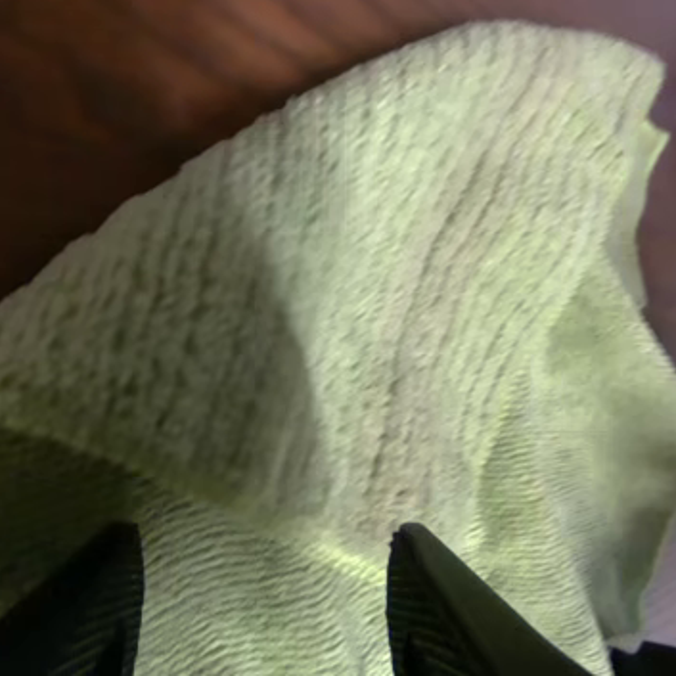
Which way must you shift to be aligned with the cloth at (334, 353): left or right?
That's right.
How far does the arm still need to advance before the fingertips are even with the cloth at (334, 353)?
About 4.4 cm, forward only.
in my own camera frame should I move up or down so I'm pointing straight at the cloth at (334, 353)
I'd say up.
